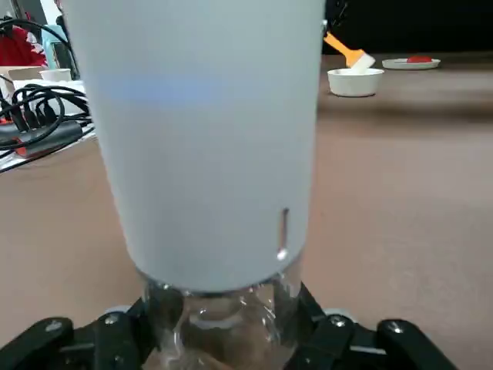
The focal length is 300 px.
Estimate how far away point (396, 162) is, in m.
0.329
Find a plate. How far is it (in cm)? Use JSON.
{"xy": [390, 63], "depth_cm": 103.7}
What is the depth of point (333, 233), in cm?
22.1
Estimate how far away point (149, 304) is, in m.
0.106
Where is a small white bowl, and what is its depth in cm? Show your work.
Pixel: (348, 82)
Edges: (330, 82), (378, 82)
Size in pixels = 378 - 330 = 48 px
True size: about 10.0 cm
Depth = focal length * true size / size in pixels = 300 * 10.0 / 48 = 62.5 cm
